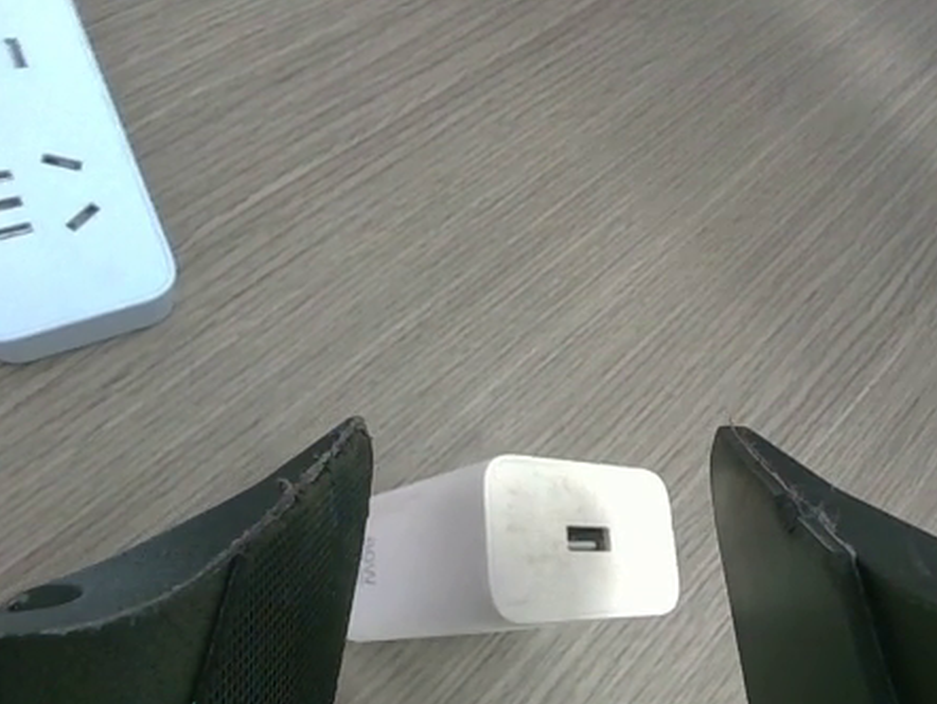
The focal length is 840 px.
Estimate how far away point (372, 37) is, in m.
0.265
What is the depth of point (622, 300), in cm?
26.5
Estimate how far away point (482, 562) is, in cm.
15.0
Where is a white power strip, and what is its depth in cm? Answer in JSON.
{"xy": [37, 210], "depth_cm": 18.3}
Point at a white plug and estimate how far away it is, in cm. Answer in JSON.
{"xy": [507, 543], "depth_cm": 15.4}
